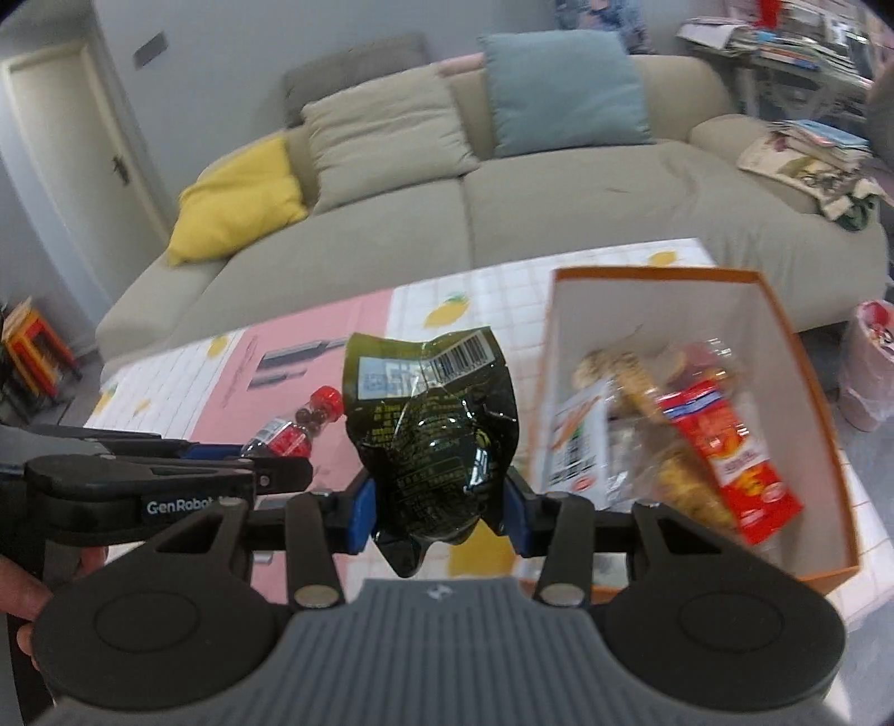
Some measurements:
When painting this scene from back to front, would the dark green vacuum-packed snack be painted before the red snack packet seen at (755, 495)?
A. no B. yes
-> A
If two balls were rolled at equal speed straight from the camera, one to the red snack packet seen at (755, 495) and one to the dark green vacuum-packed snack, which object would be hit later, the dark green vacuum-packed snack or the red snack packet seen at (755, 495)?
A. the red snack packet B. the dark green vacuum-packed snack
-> A
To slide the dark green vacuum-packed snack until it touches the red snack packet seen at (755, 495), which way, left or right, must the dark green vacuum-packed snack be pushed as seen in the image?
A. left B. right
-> B
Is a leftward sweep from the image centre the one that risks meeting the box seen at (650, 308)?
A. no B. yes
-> A
